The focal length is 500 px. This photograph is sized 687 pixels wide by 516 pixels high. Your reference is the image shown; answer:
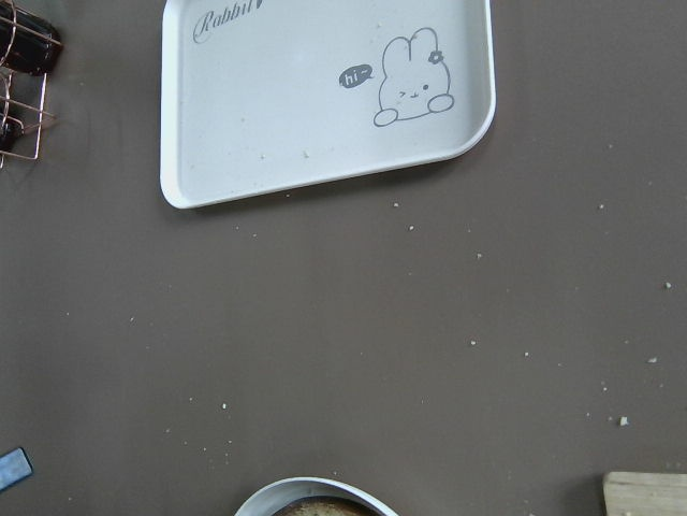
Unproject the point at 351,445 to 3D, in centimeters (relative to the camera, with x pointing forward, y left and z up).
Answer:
(35.3, -0.5, -13.4)

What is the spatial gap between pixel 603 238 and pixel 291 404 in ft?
0.81

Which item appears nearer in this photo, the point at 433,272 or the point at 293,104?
the point at 433,272

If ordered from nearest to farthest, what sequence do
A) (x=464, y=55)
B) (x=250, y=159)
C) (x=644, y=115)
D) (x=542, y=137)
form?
(x=644, y=115) → (x=542, y=137) → (x=464, y=55) → (x=250, y=159)

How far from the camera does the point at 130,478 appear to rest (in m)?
0.47

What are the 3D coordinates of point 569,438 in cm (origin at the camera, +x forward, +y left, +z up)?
(28.2, -12.8, -10.3)

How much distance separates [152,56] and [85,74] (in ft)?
0.39

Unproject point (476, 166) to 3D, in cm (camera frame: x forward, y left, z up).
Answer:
(32.2, -8.5, 5.9)

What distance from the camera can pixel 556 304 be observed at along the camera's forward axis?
291 millimetres

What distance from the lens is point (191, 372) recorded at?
1.444 ft

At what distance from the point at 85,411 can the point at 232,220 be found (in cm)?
27.1

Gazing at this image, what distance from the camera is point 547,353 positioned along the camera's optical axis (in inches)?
11.47

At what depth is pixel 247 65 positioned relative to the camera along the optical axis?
1.416ft

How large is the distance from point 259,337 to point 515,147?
0.24 m

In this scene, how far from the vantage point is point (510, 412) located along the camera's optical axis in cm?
29.9

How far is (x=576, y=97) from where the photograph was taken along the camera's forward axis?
0.29 m

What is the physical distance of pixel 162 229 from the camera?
18.68 inches

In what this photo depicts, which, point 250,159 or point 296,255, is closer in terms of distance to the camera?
point 296,255

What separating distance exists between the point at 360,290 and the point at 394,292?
1.08 inches

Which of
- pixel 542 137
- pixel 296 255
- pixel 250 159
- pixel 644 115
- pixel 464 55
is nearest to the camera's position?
pixel 644 115

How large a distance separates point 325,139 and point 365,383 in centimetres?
18.5

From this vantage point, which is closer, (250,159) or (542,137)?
(542,137)

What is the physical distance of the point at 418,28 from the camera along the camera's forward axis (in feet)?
1.15
